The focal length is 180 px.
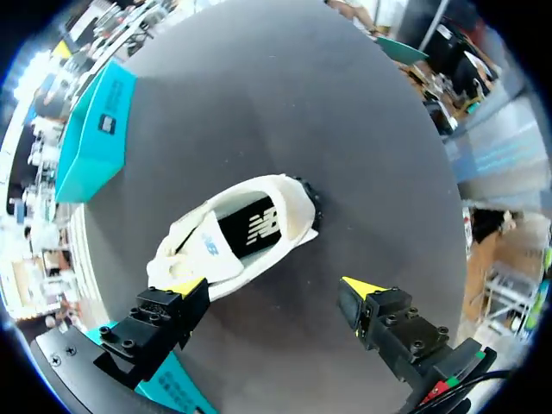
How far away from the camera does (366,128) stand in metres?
0.23

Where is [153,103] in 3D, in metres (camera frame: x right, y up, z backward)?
(-0.292, 0.260, -0.313)

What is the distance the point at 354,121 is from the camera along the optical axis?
0.776ft

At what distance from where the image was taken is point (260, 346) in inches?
9.74

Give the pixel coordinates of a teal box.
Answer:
(96, 129)

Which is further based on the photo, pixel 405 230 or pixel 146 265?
pixel 146 265

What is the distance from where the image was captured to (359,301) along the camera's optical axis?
7.2cm

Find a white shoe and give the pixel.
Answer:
(197,247)

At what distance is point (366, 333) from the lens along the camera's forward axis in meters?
0.06

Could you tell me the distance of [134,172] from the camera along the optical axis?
1.015 ft

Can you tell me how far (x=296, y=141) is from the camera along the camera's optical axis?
25.1 cm

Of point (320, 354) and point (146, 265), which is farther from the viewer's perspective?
point (146, 265)

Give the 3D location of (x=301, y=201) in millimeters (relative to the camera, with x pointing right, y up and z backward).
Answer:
(23, 8, -152)

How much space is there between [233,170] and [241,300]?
0.20 m

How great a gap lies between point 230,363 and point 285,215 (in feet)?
1.08

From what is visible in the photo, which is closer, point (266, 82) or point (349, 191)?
point (349, 191)

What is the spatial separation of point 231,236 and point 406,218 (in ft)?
0.81

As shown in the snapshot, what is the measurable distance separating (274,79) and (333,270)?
32.5cm

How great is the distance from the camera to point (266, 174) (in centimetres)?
25.6
